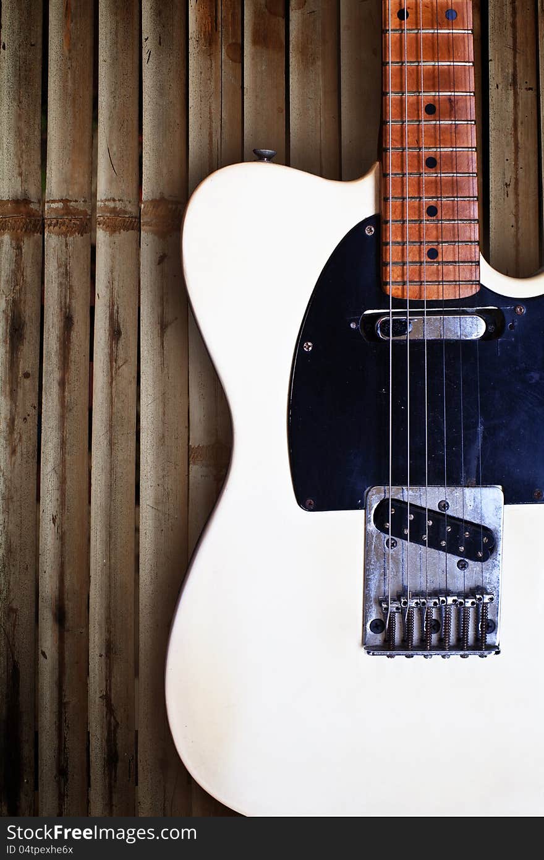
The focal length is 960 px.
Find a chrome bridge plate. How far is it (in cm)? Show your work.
Position in the image: (433, 573)
Opposite edges: (425, 655), (442, 487)
Span in pixels = √((442 - 425)² + (655 - 487)²) = 169 px
Actual span ≈ 9.7 cm
Distance from the camera = focal length × actual span / span in pixels = 960 × 9.7 / 169 = 55.1 cm
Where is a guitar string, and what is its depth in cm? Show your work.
Position in the image: (478, 399)
Opposite edges: (469, 4), (482, 593)
Span in pixels = √((482 - 469)² + (593 - 4)²) = 589 px
Actual span ≈ 34.5 cm
Distance from the camera = focal length × actual span / span in pixels = 960 × 34.5 / 589 = 56.2 cm
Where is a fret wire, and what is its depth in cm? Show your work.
Position in the image: (431, 221)
Opposite edges: (381, 221), (478, 220)
Span in pixels = √((478 - 381)² + (221 - 220)²) = 97 px
Actual span ≈ 5.6 cm
Distance from the camera = focal length × actual span / span in pixels = 960 × 5.6 / 97 = 55.4 cm
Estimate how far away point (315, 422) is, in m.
0.550
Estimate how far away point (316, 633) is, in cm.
54.3
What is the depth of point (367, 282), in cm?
55.4
